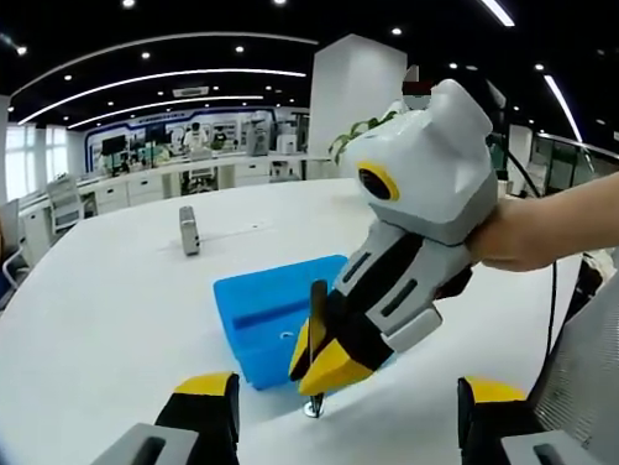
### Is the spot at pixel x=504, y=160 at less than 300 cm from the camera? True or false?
true

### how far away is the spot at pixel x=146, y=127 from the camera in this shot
about 418 cm

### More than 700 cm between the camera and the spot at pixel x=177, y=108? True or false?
false

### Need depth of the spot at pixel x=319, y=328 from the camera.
about 15 cm

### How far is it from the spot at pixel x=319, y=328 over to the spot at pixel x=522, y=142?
about 572 cm

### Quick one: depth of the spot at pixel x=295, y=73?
about 409 cm

